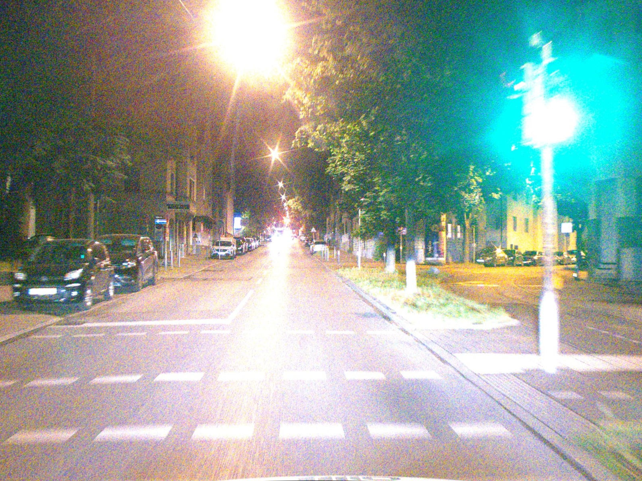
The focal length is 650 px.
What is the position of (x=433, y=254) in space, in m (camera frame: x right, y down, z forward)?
(7.65, 0.89, 44.22)

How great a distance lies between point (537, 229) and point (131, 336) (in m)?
71.8

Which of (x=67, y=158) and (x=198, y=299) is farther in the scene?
(x=67, y=158)

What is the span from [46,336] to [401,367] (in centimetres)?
622

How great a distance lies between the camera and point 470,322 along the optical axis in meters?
11.1

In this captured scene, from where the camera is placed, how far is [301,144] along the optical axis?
18.0 metres

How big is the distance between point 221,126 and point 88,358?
7271cm

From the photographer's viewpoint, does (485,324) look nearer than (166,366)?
No

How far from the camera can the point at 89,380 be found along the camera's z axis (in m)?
7.21

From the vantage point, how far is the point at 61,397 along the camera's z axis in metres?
6.46

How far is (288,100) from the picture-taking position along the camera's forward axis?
58.7 ft

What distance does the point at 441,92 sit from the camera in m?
12.8

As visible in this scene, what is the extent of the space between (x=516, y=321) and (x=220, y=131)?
2775 inches

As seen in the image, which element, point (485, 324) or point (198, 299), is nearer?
point (485, 324)

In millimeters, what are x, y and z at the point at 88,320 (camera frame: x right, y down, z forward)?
(-4540, 1501, 12632)

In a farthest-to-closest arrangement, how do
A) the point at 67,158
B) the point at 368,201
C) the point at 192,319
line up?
the point at 368,201 → the point at 67,158 → the point at 192,319

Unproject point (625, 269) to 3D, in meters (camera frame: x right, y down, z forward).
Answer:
(9.04, 0.82, 19.32)

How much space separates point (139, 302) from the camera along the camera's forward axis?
16556 mm

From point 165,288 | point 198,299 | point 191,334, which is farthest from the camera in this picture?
point 165,288

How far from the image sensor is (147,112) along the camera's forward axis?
120 ft

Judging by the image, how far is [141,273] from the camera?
19.4 metres

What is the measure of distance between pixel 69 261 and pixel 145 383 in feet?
28.6

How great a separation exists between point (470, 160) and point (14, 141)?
1512cm
